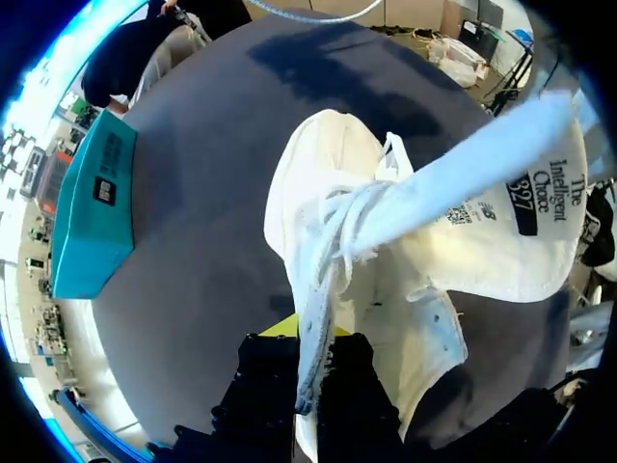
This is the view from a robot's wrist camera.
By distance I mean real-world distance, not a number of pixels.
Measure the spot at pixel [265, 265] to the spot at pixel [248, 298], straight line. Close to 4.2 cm.
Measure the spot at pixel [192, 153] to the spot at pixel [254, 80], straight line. Close to 17.4 cm.
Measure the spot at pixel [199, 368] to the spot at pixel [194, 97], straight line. Close to 49.7 cm.
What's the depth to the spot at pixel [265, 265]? Estimated at 21.1 cm.
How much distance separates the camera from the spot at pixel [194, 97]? Looks like 31.4 cm.
